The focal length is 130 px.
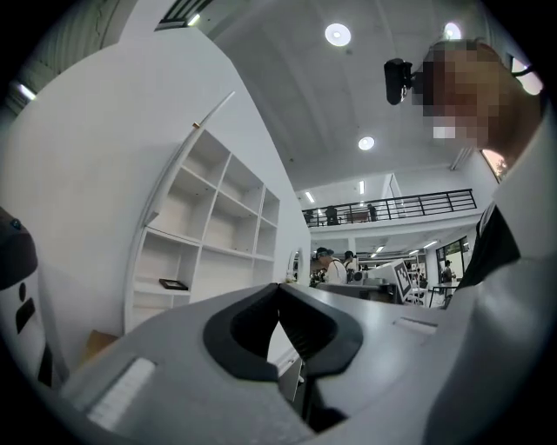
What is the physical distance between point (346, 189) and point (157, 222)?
6361 millimetres

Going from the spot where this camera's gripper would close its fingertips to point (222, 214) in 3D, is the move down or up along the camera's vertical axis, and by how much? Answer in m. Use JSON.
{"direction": "up", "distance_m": 0.102}

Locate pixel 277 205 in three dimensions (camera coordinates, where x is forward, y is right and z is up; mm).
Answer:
(1362, -11, 154)

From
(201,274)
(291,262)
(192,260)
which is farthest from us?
(291,262)

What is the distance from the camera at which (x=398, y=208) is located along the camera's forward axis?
371.0 cm

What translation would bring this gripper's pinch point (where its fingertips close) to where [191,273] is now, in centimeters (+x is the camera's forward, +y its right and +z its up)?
(45.7, -44.8, -21.5)

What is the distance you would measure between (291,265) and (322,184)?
4614mm

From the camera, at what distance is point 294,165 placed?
229.44 inches

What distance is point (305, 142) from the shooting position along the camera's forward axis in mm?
4805

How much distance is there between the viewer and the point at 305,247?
2.64 m

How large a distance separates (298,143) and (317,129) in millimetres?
979

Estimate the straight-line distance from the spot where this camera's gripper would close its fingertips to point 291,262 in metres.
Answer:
1.98

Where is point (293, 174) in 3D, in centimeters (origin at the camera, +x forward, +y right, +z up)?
(591.6, 71.9, 215.0)

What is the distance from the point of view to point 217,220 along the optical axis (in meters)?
0.97

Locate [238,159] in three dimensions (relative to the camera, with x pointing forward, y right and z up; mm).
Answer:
(896, -289, 448)

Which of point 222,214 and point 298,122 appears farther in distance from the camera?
point 298,122

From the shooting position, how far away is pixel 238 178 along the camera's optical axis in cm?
110.1

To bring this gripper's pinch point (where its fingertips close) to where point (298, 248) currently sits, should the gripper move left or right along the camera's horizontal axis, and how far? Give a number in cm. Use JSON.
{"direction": "right", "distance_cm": 34.6}

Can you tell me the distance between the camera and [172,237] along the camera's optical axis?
487 millimetres

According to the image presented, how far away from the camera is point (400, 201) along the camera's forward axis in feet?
12.51

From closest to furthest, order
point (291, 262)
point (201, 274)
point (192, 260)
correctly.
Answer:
point (192, 260) → point (201, 274) → point (291, 262)

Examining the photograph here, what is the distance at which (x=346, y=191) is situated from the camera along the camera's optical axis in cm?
553.7

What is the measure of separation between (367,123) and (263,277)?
5.67m

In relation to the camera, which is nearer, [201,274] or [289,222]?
[201,274]

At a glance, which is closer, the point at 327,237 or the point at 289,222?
the point at 289,222

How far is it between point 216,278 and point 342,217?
4.95 metres

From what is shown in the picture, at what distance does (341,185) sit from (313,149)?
2.04 metres
